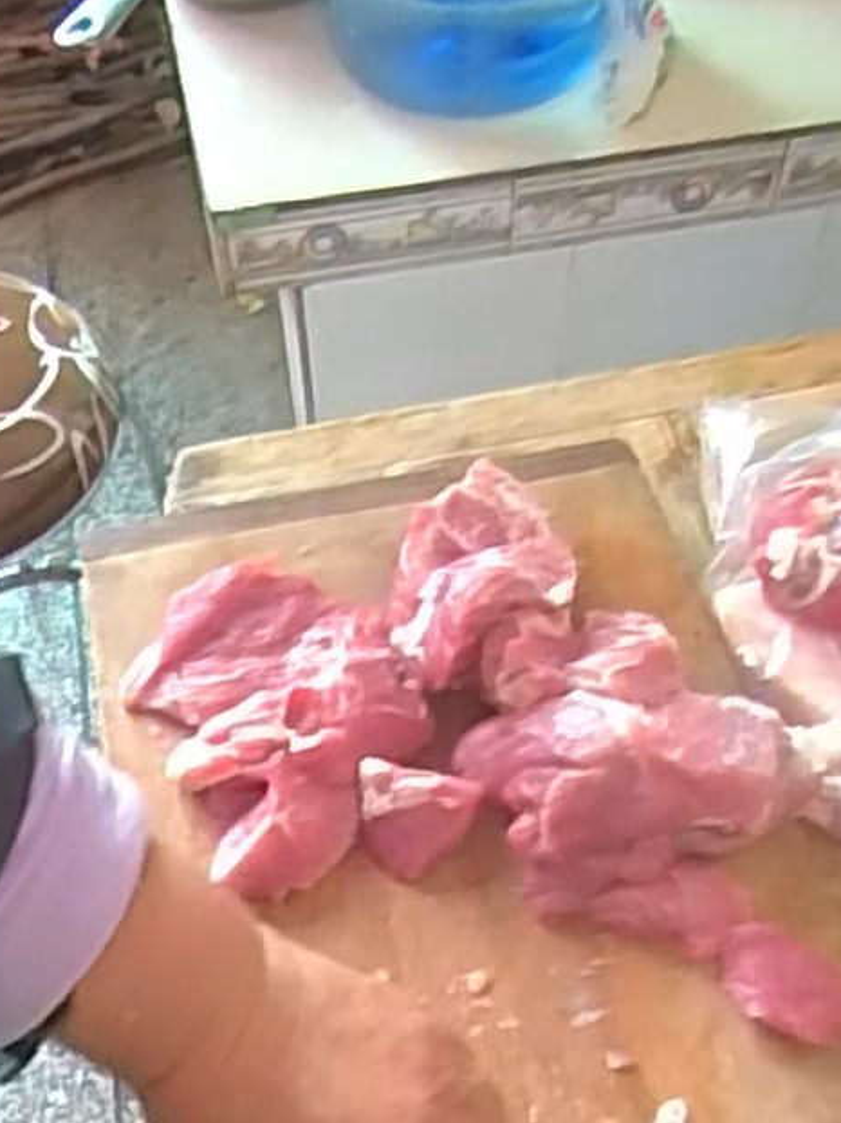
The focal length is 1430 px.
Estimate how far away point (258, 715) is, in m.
0.520
